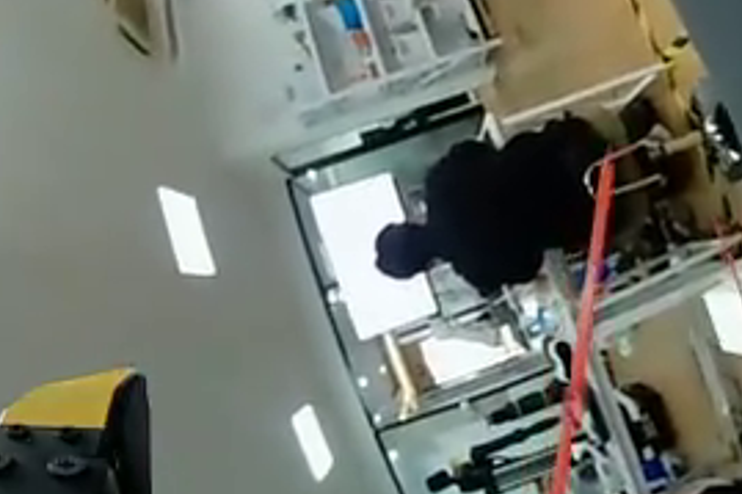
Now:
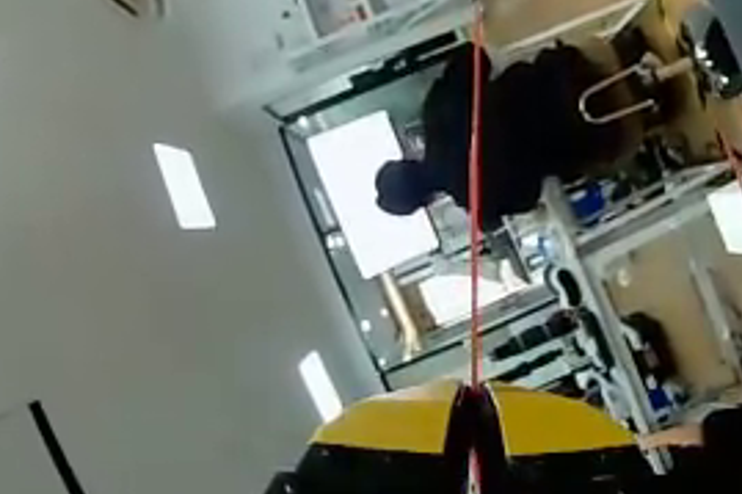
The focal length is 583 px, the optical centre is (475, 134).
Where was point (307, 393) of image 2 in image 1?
[299, 446]
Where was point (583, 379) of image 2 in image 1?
[578, 450]
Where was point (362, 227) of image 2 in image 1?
[358, 289]
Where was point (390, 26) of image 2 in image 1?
[402, 85]
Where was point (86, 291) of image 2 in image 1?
[79, 328]
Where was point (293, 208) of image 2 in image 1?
[296, 261]
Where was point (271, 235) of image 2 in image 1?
[272, 287]
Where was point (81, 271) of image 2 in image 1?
[75, 308]
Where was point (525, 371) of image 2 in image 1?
[521, 436]
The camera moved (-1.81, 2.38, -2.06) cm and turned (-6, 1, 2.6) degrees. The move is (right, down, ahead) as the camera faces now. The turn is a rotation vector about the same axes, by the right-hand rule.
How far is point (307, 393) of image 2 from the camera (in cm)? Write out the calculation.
In image 1: (299, 446)
Lens distortion: too large to triangulate
Depth ~ 423.0 cm
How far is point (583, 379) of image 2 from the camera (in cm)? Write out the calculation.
In image 1: (578, 450)
Lens distortion: too large to triangulate
Depth ~ 219.6 cm
